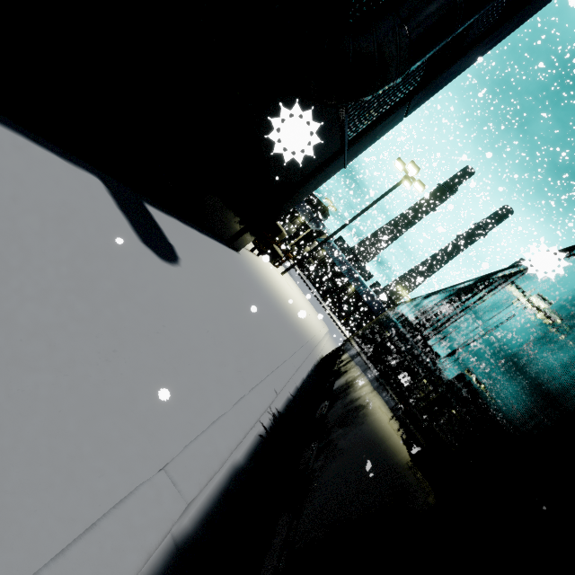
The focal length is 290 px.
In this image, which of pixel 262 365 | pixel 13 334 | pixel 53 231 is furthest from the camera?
pixel 262 365

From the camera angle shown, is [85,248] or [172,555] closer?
[172,555]

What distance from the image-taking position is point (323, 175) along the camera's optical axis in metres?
9.67

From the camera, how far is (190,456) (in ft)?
8.00

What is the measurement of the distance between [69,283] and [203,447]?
1.93 metres

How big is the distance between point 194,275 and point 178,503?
151 inches

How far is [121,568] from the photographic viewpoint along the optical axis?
155 centimetres

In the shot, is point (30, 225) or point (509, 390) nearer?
point (509, 390)

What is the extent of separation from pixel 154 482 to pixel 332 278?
56160mm

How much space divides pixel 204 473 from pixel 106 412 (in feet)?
3.20

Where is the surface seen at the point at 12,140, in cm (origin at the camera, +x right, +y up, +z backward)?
(-312, 166, -326)

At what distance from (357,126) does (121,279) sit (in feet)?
27.2

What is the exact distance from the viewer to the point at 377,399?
2264 millimetres

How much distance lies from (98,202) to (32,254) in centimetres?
186

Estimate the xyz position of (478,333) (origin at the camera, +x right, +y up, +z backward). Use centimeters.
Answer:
(140, -34, -211)

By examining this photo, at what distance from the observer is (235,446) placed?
3062 mm

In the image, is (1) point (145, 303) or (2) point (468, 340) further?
(1) point (145, 303)

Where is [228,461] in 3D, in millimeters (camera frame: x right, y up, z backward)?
(-647, -1911, -3160)

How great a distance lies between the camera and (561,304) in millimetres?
1634

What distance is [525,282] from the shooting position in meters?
2.51

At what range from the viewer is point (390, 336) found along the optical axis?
4906mm

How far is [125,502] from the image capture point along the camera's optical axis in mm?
1786

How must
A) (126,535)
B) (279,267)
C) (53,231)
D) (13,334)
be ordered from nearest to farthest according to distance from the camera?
(126,535)
(13,334)
(53,231)
(279,267)
